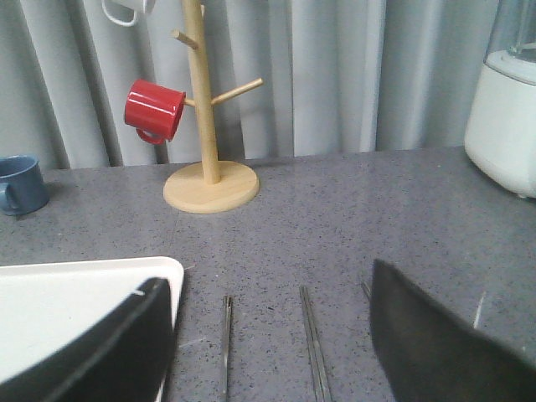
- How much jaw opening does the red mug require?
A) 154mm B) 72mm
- B) 72mm
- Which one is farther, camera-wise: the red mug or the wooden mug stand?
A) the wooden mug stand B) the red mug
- A) the wooden mug stand
